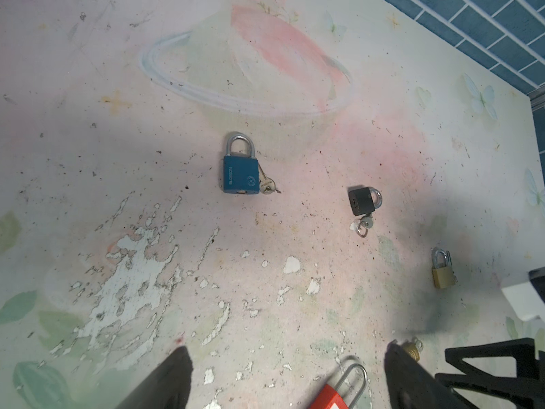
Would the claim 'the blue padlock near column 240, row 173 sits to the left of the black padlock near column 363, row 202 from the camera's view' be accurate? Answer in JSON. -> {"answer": "yes"}
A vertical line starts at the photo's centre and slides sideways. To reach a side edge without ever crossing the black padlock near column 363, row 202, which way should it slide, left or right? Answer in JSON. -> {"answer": "left"}
